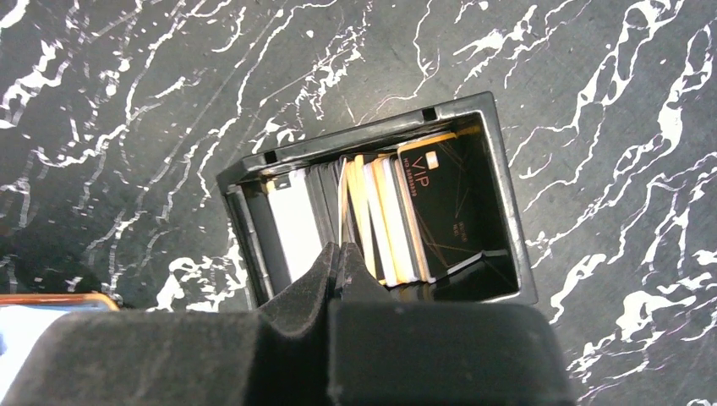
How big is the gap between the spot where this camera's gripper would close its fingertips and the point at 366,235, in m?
0.10

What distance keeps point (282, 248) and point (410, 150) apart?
0.11m

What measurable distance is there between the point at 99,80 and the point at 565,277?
39.2 cm

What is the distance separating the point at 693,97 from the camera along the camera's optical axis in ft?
0.84

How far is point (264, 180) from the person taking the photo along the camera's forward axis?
0.830ft

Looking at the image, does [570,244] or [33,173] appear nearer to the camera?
[570,244]

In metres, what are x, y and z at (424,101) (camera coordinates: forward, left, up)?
(0.269, -0.048, 0.077)

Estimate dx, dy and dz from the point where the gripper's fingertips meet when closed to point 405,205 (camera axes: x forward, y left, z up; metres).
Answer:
(0.098, -0.039, 0.018)

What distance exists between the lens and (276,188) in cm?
26.0

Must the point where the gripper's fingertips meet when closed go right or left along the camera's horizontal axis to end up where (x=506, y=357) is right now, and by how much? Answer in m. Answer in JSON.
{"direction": "right", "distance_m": 0.020}

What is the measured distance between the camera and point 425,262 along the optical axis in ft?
0.82

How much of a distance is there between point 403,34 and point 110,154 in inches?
9.72

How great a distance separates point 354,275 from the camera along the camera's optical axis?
0.10 metres

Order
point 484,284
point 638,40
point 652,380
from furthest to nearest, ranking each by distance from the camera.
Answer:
point 652,380 → point 638,40 → point 484,284

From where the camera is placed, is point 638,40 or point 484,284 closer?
point 484,284

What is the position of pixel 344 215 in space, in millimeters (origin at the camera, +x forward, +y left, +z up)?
(254, 10, -6)

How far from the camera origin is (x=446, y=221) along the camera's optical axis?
25.0 cm

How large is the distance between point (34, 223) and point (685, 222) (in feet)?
1.68

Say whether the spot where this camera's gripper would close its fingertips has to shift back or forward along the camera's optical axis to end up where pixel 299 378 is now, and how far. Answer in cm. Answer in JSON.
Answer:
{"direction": "back", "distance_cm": 9.5}

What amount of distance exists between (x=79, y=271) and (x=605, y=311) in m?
0.43

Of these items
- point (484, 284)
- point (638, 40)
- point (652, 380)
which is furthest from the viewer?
point (652, 380)

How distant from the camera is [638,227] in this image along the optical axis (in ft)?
0.88

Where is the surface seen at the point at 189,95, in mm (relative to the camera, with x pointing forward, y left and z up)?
(280, 130, 86)

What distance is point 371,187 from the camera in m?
0.25

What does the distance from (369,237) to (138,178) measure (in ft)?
0.63

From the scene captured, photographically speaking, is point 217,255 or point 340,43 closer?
point 340,43

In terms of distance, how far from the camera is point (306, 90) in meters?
0.27
